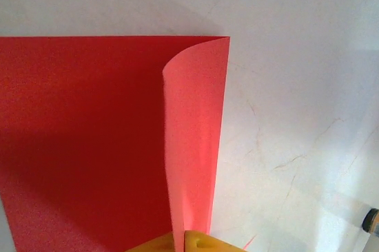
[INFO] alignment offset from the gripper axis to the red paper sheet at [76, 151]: Left by 0.039 metres and up by 0.028 metres
